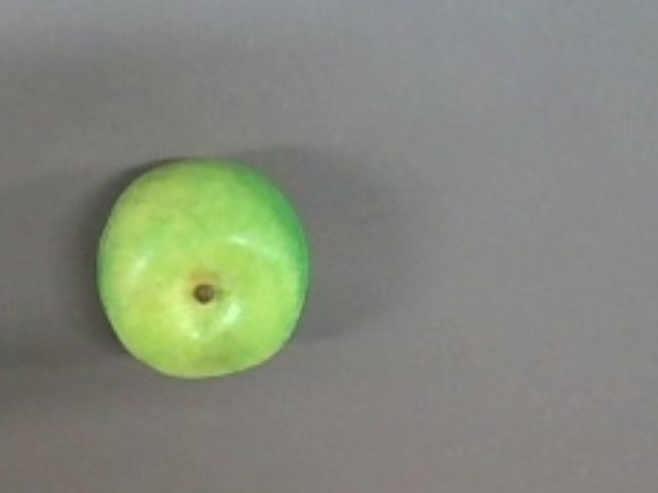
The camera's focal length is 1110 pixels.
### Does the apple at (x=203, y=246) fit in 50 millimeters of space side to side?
nope

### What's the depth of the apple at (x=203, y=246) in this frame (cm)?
38.6 centimeters

